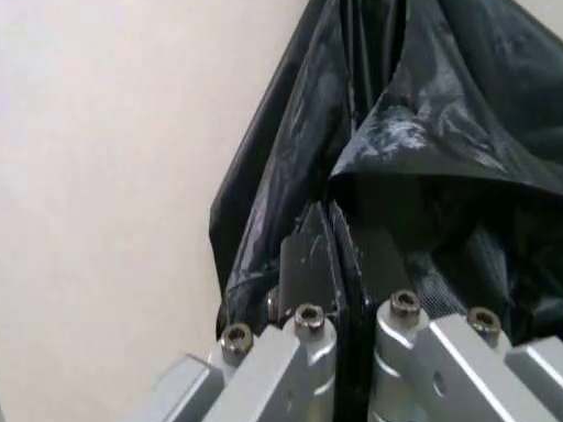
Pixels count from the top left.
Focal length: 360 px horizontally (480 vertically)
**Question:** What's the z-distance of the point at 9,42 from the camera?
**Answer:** 324 millimeters

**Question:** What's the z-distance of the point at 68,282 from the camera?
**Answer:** 353 millimeters

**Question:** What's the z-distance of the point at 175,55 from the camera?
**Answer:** 270 millimeters

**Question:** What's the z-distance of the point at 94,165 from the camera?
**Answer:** 315 millimeters

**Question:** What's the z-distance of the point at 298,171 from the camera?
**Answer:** 163 millimeters

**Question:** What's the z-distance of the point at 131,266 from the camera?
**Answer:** 321 millimeters

